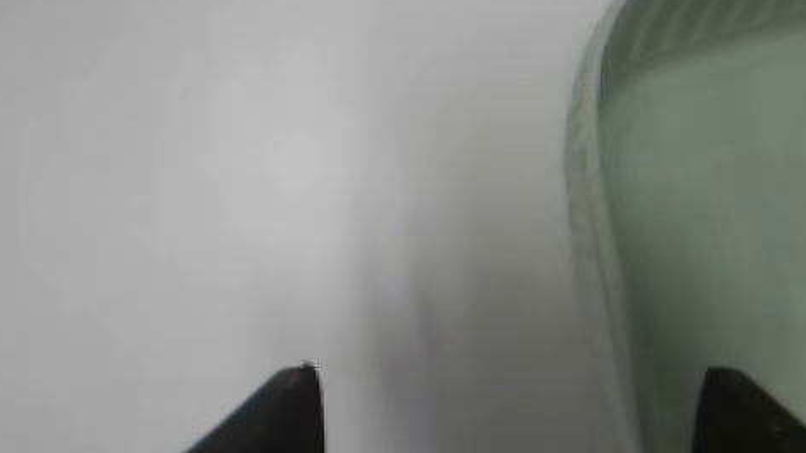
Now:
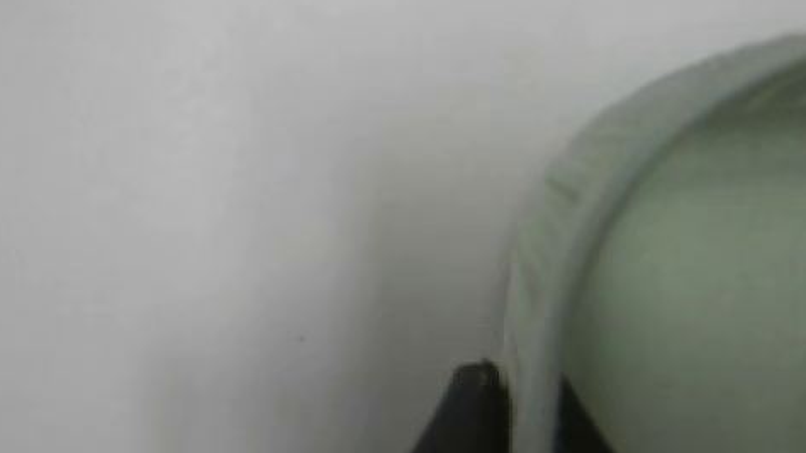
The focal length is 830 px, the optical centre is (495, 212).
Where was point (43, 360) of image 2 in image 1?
out of view
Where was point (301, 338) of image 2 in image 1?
out of view
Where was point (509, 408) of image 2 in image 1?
on the gripper
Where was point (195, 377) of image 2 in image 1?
out of view
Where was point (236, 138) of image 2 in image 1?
out of view
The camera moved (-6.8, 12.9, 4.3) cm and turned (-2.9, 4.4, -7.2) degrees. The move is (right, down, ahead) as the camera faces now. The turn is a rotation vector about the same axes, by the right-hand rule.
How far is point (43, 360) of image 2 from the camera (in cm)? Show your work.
In image 1: out of view, so can't triangulate
Depth by eye ≈ 18.1 cm
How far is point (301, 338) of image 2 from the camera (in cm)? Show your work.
In image 1: out of view, so can't triangulate
Depth by eye ≈ 19.3 cm
